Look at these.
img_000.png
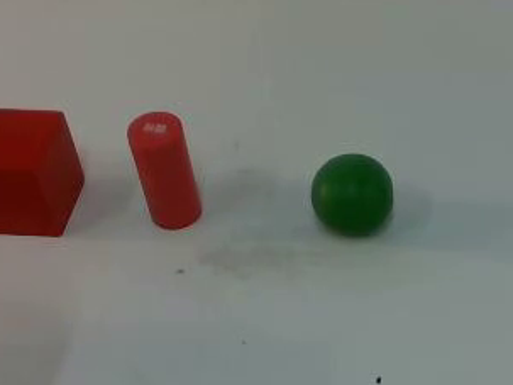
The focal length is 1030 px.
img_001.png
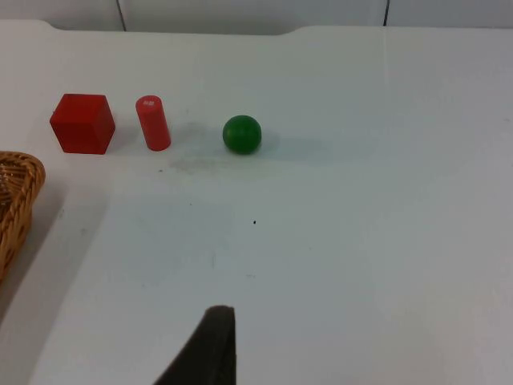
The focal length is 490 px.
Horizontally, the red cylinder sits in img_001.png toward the left.
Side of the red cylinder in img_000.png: left.
